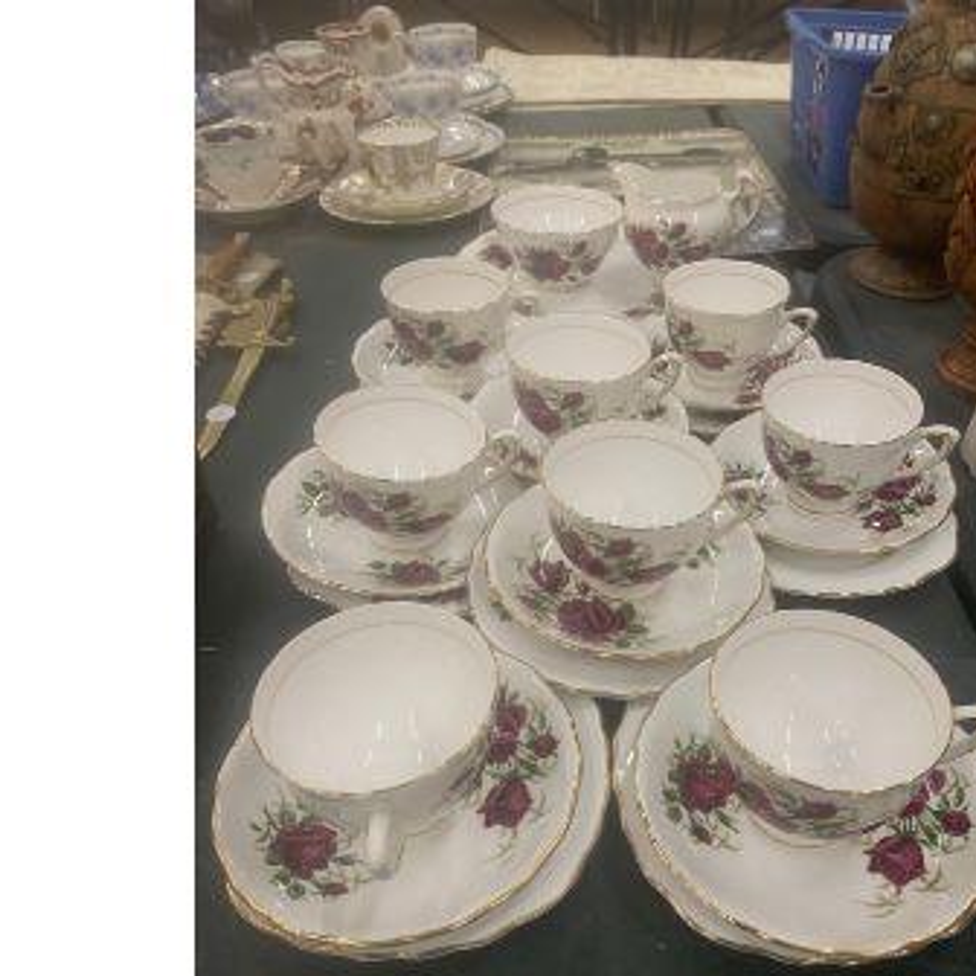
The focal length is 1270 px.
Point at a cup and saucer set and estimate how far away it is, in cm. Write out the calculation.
Location: (405, 788)
Opposite edges: (213, 823), (608, 756)
Apparent span = sqrt((608 - 213)^2 + (823 - 756)^2) = 401 px
Actual span ≈ 14.3 cm
Depth = focal length * actual span / apparent span = 1270 * 14.3 / 401 = 45.3 cm
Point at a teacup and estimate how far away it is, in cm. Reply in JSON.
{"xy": [835, 721], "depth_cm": 51.2}
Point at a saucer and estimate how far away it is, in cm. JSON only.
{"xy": [808, 875], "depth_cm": 45.3}
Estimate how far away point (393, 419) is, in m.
0.617
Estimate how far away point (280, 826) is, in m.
0.449
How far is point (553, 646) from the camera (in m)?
0.521
